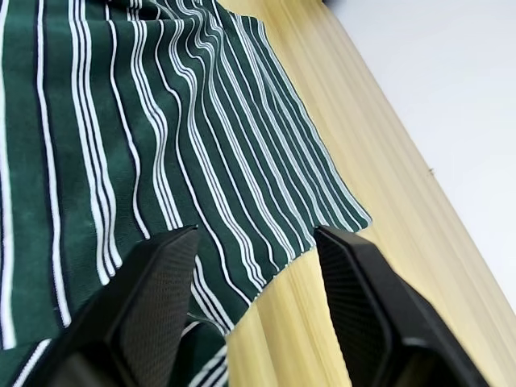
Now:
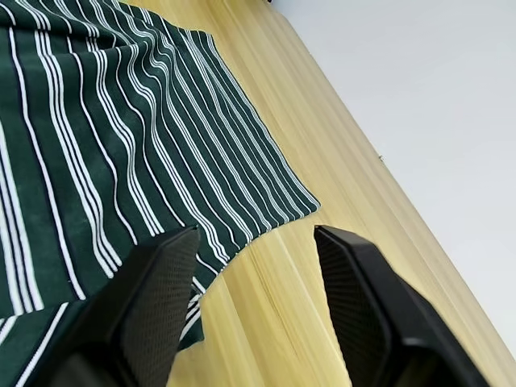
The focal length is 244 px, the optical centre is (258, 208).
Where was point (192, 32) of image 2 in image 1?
[243, 17]
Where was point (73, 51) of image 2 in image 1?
[110, 18]
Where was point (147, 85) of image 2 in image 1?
[189, 66]
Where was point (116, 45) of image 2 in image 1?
[159, 18]
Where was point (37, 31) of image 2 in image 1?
out of view
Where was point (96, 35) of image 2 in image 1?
[138, 6]
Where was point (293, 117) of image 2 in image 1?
[344, 117]
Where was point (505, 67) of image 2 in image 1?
out of view
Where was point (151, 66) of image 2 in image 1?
[196, 47]
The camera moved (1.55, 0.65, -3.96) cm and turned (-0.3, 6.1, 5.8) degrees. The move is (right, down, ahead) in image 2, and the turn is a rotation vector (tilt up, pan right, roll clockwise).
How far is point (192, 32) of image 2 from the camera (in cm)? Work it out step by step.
Match in image 1: (243, 17)
Lens distortion: small
Corrected for the turn = (243, 17) rotated by (0.3, -6.1, -5.8) degrees = (197, 16)
Disparity in y = 16 - 32 = -16 px
Pixels from centre = 16 - 208 = -192 px
Depth = (focal length * move down - pixels from centre * move ahead) / disparity = (244 * 0.65 - (-192) * (-3.96)) / (-16) = (158.6 - 760.32) / (-16) = -601.72 / (-16) = 37.6 cm
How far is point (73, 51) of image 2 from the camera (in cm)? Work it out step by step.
Match in image 1: (110, 18)
Lens distortion: small
Corrected for the turn = (110, 18) rotated by (0.3, -6.1, -5.8) degrees = (50, 19)
Disparity in y = 19 - 51 = -32 px
Pixels from centre = 19 - 208 = -189 px
Depth = (focal length * move down - pixels from centre * move ahead) / disparity = (244 * 0.65 - (-189) * (-3.96)) / (-32) = (158.6 - 748.44) / (-32) = -589.84 / (-32) = 18.4 cm
